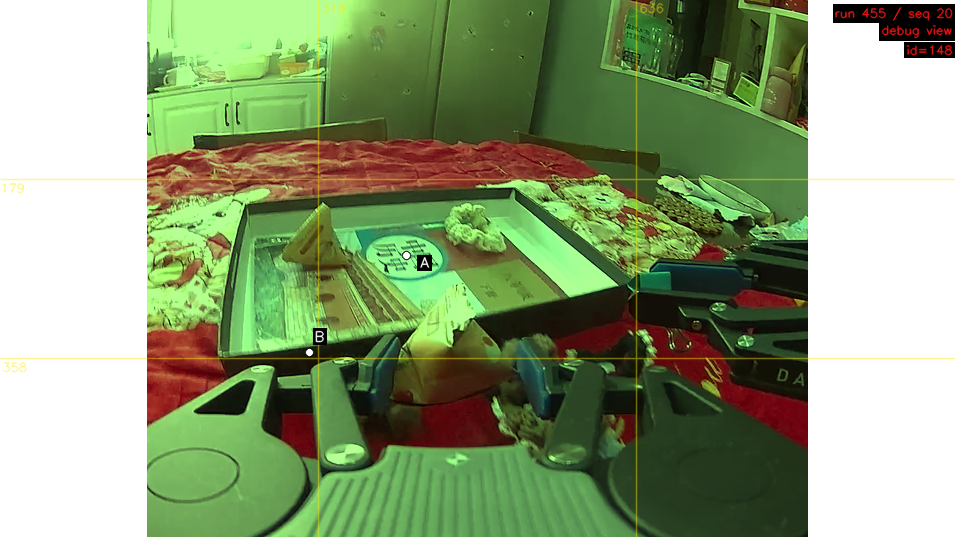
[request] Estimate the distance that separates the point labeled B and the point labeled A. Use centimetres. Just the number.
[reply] 17.4
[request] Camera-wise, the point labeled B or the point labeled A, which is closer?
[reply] point labeled B
